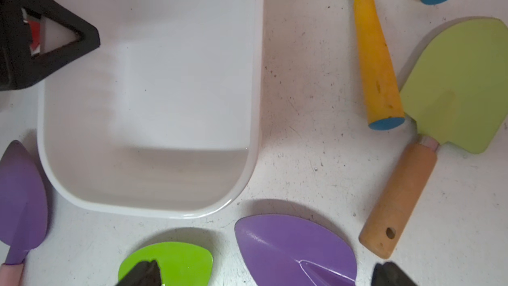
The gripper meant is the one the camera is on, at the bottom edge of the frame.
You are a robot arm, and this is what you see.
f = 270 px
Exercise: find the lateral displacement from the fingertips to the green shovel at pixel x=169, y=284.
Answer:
Left by 91 millimeters
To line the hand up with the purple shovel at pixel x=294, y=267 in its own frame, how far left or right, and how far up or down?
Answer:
Right by 18 millimeters; down by 109 millimeters
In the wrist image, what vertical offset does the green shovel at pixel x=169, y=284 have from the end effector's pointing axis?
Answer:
Down by 138 millimeters
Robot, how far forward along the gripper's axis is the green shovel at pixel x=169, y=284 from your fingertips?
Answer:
92 millimeters
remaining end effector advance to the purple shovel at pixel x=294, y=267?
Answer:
87 millimeters
